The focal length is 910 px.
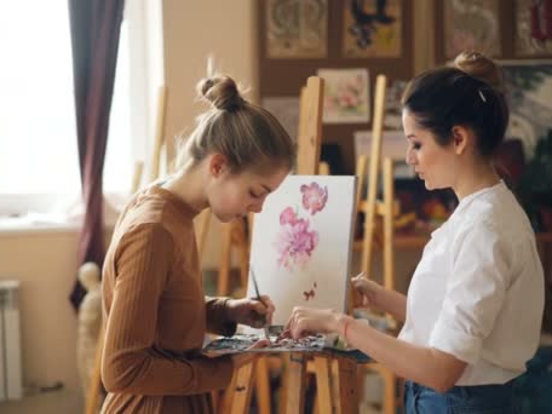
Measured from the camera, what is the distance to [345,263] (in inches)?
89.1

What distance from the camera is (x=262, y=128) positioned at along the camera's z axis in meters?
1.72

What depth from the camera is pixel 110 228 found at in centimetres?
372

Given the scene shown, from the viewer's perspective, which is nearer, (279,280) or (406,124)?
(406,124)

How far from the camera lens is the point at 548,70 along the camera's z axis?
13.1 feet

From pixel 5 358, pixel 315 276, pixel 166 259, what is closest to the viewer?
pixel 166 259

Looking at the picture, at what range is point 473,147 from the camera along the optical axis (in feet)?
5.40

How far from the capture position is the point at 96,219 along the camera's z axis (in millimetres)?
3625

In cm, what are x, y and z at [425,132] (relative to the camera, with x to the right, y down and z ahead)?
(27, -13, 165)

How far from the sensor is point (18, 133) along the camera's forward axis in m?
3.79

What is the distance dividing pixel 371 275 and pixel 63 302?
1.29 metres

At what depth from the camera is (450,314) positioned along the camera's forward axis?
1.54 meters

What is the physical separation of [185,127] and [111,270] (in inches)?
80.8

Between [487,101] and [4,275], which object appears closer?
[487,101]

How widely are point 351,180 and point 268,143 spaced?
2.07 feet

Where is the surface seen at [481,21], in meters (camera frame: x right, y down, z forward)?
(0.88, -0.79, 3.91)

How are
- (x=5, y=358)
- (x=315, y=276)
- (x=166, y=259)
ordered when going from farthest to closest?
(x=5, y=358) → (x=315, y=276) → (x=166, y=259)

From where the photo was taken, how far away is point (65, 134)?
150 inches

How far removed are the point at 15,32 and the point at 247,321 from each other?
2234 mm

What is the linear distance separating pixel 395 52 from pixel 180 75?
910 millimetres

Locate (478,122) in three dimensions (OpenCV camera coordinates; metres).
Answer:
(0.36, -0.15, 1.63)

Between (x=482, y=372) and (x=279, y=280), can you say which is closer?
(x=482, y=372)

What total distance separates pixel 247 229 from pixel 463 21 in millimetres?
1321
